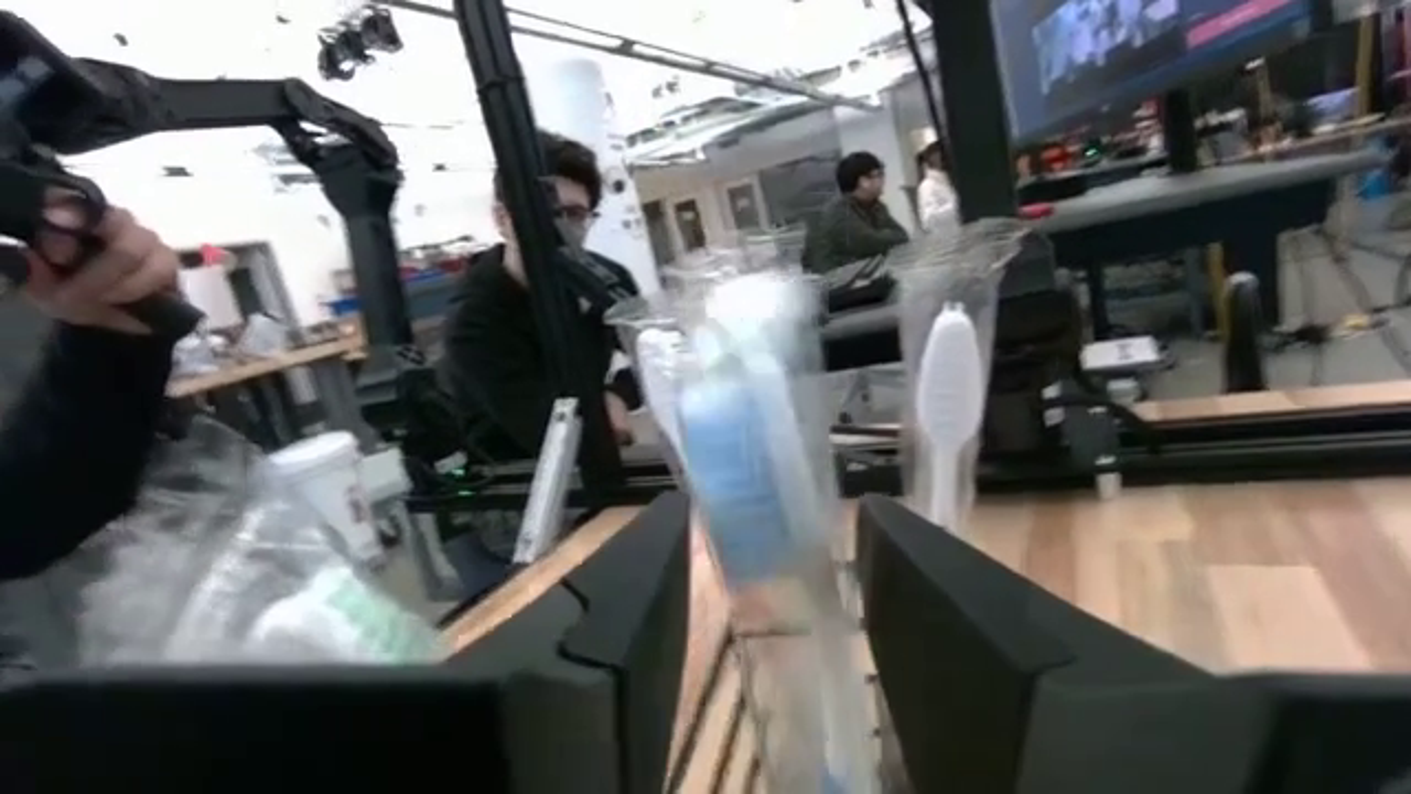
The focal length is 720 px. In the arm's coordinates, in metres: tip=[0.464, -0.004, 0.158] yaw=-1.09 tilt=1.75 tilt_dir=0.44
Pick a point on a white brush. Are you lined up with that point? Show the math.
White brush: pixel (949, 409)
Where the gripper would land if lowered straight down: below the picture
Offset right in the picture ≈ 0.045 m
Offset up in the picture ≈ 0.054 m
Picture right, in the arm's axes = (cos(yaw), sin(yaw)) = (cos(-1.09), sin(-1.09)) = (0.462, -0.887)
Picture up, in the arm's axes = (-sin(yaw), cos(yaw)) = (0.887, 0.462)
Move = offset right × picture right + offset up × picture up = 0.045 × (0.462, -0.887) + 0.054 × (0.887, 0.462) = (0.069, -0.015) m
Goal = tip + move = (0.464, -0.004) + (0.069, -0.015) = (0.533, -0.019) m
Distance to move = √(0.069² + (-0.015)²) = 0.071 m
Lined up (within 0.02 m)? 0.071 ≥ 0.02, so no
